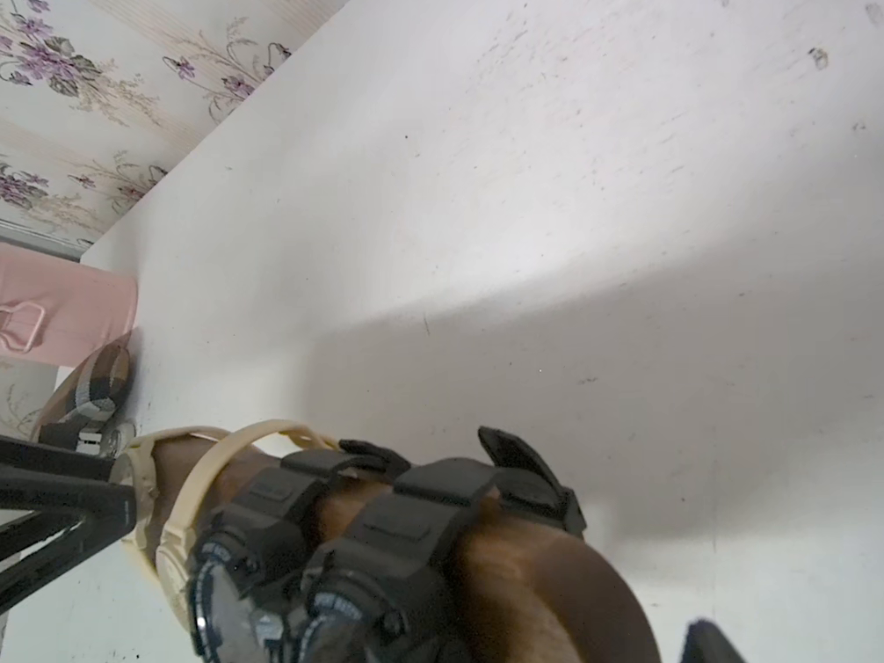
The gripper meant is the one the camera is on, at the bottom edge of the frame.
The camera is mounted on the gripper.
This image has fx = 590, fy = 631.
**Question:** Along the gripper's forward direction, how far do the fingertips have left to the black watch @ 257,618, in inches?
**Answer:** ~1.4 in

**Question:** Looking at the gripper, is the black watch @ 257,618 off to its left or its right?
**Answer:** left

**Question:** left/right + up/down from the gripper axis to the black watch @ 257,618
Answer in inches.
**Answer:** left: 2.5 in, down: 1.5 in

